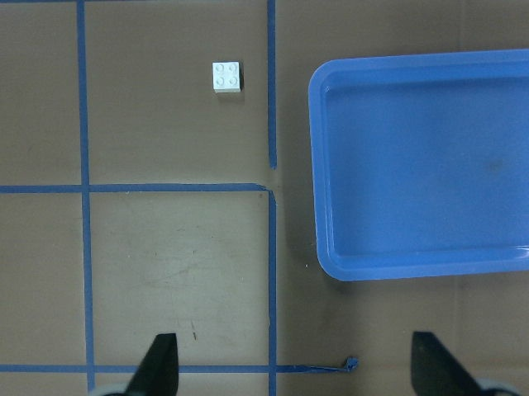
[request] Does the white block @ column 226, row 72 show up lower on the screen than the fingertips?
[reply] no
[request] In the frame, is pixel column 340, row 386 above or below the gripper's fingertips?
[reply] below
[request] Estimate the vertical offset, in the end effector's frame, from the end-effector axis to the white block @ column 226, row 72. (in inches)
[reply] up by 7.0 inches
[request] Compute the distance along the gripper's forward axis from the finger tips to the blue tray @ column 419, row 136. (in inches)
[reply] 13.5 inches
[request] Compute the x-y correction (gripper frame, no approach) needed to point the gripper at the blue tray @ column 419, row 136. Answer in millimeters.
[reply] right by 179 millimeters; up by 100 millimeters
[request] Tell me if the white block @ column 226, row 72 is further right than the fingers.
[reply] no
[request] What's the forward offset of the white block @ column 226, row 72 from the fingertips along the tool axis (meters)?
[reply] 0.328 meters
